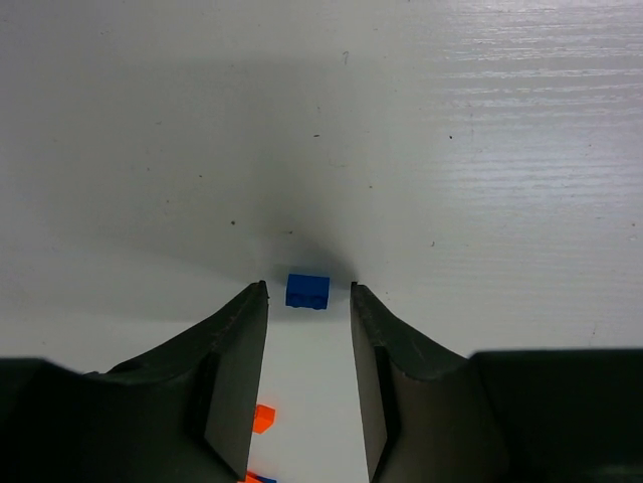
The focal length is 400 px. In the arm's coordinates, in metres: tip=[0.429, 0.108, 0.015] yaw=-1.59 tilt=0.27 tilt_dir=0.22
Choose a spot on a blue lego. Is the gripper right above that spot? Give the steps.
Blue lego: at (306, 291)
Where the gripper would land: (307, 291)
Error right in the picture ≈ 0.000 m
Error up in the picture ≈ 0.002 m
Picture right, in the arm's axes = (cos(yaw), sin(yaw)) = (cos(-1.59), sin(-1.59)) = (-0.019, -1.000)
Picture up, in the arm's axes = (-sin(yaw), cos(yaw)) = (1.000, -0.019)
Move = error right × picture right + error up × picture up = 0.000 × (-0.019, -1.000) + 0.002 × (1.000, -0.019) = (0.002, 0.000) m
Goal = tip + move = (0.429, 0.108) + (0.002, 0.000) = (0.431, 0.108) m
Length of the move = √(0.002² + 0.000²) = 0.002 m
Lined up (within 0.02 m)? 0.002 < 0.02, so yes
